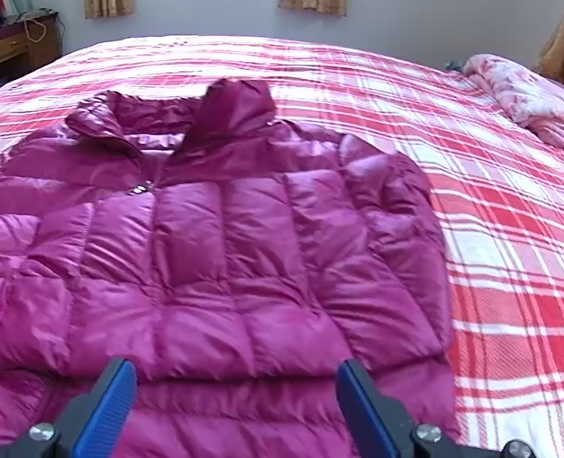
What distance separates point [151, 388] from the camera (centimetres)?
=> 13.6 centimetres
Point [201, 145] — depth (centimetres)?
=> 28.4 centimetres
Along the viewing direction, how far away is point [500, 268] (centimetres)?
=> 25.2 centimetres
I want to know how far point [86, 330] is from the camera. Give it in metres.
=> 0.144 metres
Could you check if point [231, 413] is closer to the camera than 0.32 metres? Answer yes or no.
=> yes
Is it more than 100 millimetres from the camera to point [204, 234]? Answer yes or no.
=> yes
